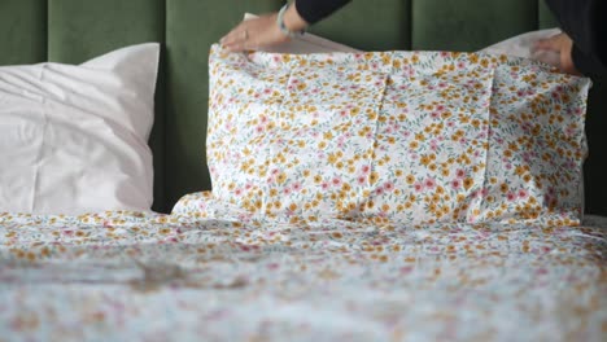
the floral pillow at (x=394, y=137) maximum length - 0.66 m.
